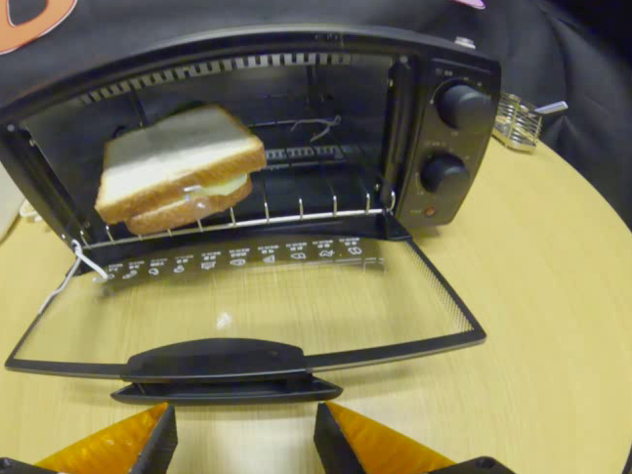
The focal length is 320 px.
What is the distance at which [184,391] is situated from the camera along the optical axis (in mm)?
136

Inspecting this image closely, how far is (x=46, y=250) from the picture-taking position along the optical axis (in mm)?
252

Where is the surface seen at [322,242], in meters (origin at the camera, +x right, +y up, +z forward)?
(0.005, -0.005, 0.240)

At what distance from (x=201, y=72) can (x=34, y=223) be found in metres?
0.34

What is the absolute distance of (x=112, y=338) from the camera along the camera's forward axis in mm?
179

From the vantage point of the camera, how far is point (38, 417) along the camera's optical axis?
4.58 inches

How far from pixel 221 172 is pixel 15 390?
0.823ft

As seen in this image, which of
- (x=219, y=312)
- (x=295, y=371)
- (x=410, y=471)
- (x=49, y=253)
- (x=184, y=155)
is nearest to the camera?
(x=410, y=471)

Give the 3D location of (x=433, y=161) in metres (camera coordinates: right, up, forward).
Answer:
(0.082, 0.061, 0.201)

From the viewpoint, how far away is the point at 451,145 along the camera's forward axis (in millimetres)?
194

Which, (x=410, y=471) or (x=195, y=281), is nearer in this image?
(x=410, y=471)

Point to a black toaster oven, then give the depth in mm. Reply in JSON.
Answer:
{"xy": [445, 139], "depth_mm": 190}

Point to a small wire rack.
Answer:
(519,121)

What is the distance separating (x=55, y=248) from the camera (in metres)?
0.25

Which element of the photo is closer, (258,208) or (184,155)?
(184,155)

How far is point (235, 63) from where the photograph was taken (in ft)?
0.47

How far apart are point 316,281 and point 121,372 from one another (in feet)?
0.49

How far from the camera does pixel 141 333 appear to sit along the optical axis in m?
0.18

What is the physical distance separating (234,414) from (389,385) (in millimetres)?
95
